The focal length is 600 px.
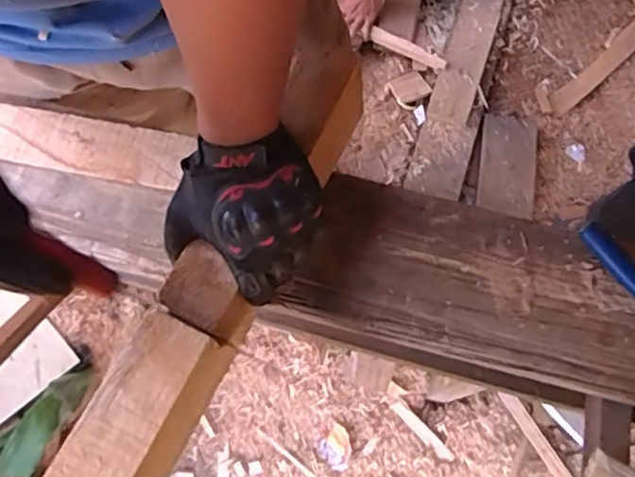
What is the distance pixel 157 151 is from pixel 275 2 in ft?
1.225

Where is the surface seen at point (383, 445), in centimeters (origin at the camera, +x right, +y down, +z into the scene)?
(13.8, 40.4, 125.5)

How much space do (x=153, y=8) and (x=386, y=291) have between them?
34.1cm

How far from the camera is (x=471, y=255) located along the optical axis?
2.001 ft

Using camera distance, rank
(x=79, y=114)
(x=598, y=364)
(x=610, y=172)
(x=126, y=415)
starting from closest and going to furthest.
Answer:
1. (x=126, y=415)
2. (x=598, y=364)
3. (x=79, y=114)
4. (x=610, y=172)

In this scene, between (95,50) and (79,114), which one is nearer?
(95,50)

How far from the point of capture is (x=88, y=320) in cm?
132.9

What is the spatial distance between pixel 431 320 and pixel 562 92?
972 mm

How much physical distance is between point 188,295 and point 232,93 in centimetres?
17.8

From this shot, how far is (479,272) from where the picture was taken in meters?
0.604

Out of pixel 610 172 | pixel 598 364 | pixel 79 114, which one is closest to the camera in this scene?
pixel 598 364

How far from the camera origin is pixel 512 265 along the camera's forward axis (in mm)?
601

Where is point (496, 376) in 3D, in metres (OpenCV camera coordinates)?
(0.202, 0.150, 0.675)

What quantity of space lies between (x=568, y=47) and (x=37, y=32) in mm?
1248

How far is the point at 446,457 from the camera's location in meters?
1.209

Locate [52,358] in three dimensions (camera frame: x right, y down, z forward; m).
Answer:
(-0.532, 0.232, 1.319)

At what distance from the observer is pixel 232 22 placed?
32.5 centimetres

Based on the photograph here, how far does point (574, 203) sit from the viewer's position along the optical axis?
4.226ft

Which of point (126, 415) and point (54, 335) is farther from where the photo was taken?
point (54, 335)

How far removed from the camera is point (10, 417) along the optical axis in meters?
1.309

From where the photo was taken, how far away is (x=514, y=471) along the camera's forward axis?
115.6cm

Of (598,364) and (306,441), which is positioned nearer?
(598,364)

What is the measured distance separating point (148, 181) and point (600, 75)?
1.151 meters
